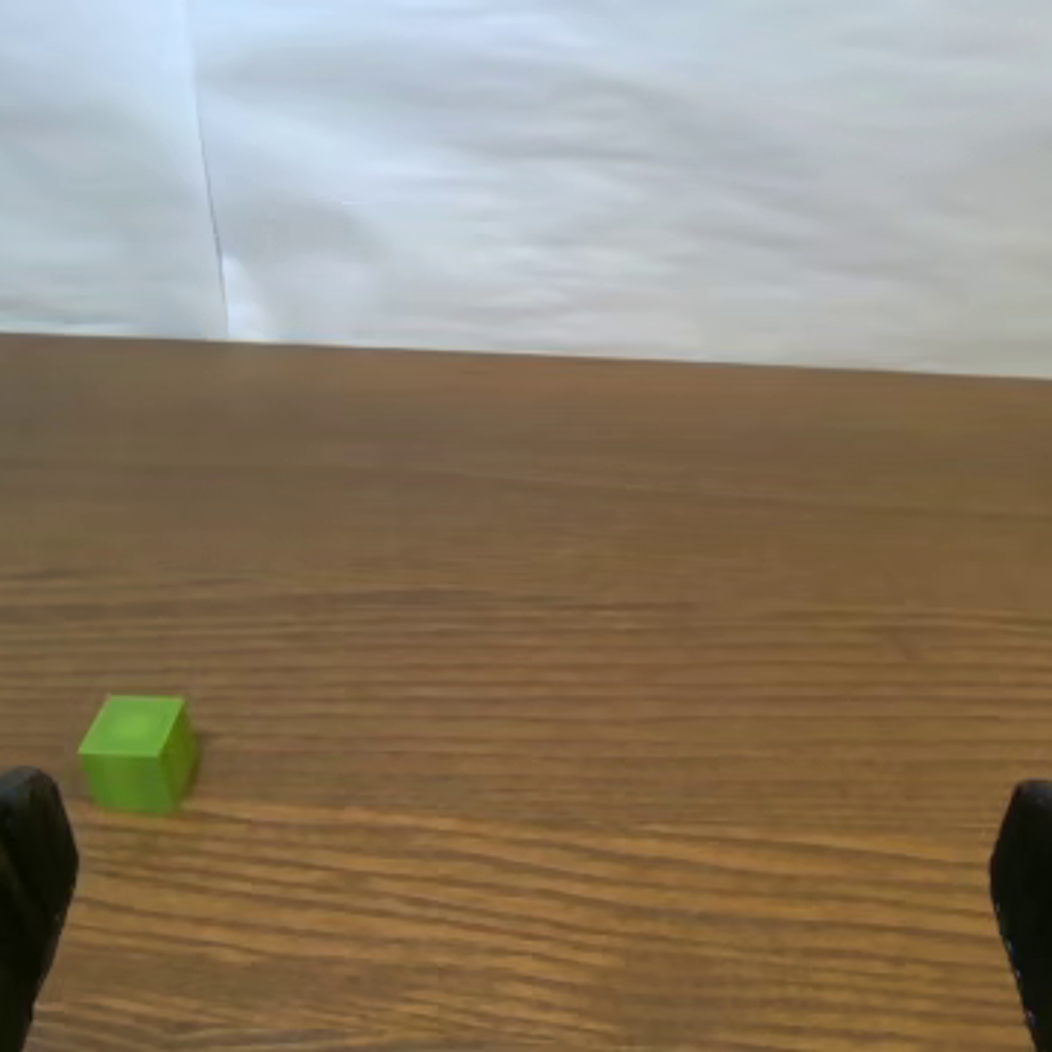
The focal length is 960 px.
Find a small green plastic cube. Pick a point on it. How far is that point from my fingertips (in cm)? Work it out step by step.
Where the fingertips would meet: pixel (530, 830), depth ≈ 9.9 cm
Small green plastic cube: pixel (138, 749), depth ≈ 29.8 cm
Forward = object depth - fingertip depth = 29.8 - 9.9 = 19.9 cm
Right of the fingertips ≈ -12.2 cm
Down from the fingertips ≈ 3.6 cm
Distance = √(forward² + right² + down²) = √(19.9² + (-12.2)² + 3.6²) = 23.6 cm
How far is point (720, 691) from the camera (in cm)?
36.8
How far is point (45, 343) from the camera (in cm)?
64.1
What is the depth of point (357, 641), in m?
0.389
